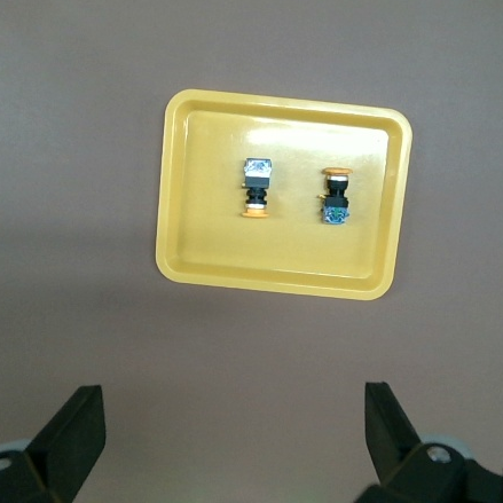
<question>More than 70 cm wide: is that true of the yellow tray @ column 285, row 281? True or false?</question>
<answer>False</answer>
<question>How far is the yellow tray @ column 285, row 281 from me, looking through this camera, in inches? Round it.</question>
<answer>Depth: 25 in.</answer>
